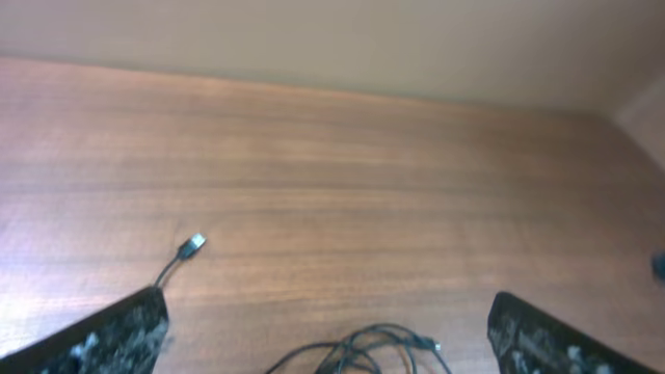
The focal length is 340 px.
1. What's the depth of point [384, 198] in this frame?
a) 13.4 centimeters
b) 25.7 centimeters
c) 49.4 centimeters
c) 49.4 centimeters
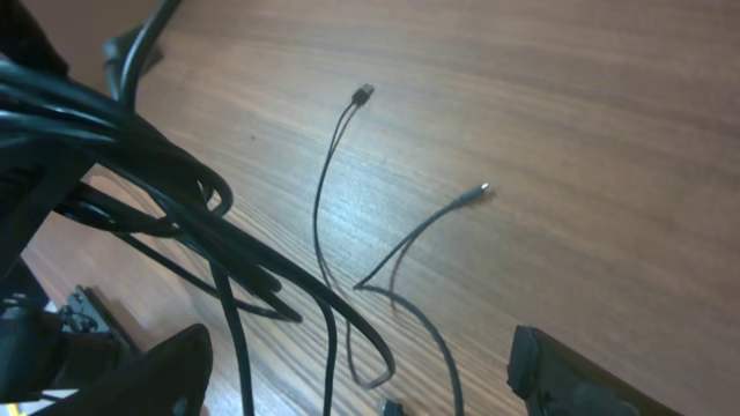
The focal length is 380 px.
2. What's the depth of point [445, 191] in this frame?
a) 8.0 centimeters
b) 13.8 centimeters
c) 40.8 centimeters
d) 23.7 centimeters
c) 40.8 centimeters
